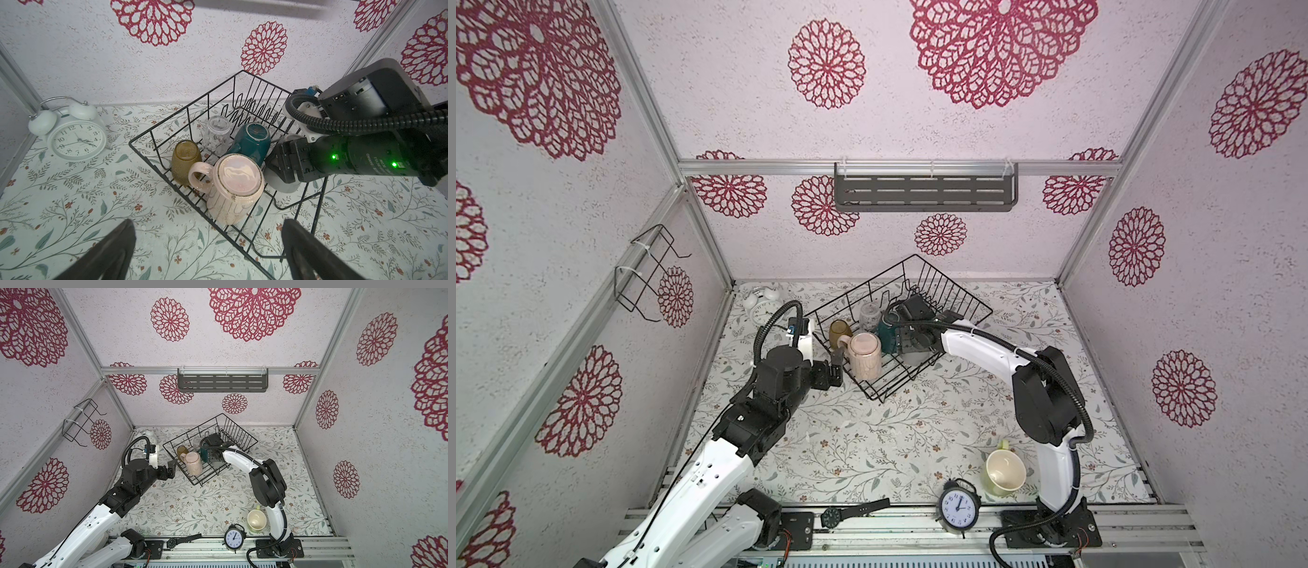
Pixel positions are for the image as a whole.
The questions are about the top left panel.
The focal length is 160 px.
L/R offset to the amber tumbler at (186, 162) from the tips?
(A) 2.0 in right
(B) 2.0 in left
B
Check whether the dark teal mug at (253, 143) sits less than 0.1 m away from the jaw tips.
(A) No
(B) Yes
A
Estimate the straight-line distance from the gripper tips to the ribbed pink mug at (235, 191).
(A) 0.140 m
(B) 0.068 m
A
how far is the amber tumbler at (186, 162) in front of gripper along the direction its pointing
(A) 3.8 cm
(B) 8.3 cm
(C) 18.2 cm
C
